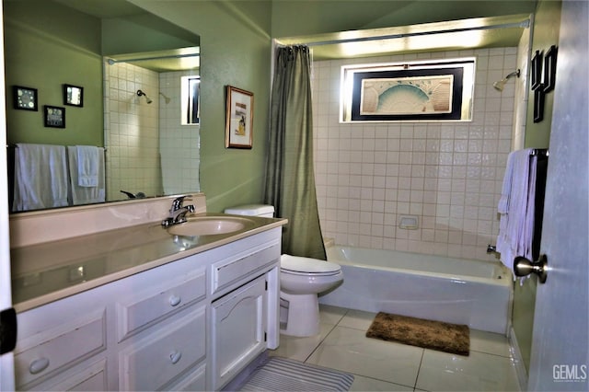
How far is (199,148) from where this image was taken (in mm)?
2527

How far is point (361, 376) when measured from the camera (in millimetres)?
2271

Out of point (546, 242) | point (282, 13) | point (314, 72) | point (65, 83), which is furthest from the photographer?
point (314, 72)

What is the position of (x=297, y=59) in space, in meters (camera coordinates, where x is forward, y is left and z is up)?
(3.16, -0.02, 1.05)

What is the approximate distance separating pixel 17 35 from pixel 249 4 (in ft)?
5.84

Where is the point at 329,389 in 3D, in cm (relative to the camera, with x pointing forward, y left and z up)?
(213, -18, -100)

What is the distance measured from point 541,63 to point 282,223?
1644 millimetres

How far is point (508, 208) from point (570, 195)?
4.97ft

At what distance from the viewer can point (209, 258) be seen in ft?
5.59

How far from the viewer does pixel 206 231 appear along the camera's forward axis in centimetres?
227

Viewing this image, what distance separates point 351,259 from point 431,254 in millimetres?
722

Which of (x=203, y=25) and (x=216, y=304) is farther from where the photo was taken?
(x=203, y=25)

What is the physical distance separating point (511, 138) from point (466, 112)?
43 centimetres

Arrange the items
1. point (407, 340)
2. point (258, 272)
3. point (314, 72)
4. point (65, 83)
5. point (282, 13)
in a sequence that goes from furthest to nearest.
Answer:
point (314, 72) → point (282, 13) → point (407, 340) → point (258, 272) → point (65, 83)

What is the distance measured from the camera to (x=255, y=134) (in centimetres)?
316

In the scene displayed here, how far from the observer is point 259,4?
121 inches

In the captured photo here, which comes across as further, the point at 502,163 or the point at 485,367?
the point at 502,163

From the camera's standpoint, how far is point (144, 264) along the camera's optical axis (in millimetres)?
1336

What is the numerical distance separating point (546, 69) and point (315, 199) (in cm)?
175

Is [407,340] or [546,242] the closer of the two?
[546,242]

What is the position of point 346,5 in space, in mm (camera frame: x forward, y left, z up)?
(3031, -383, 1408)

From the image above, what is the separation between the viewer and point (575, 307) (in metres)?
0.73

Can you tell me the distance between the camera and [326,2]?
308cm
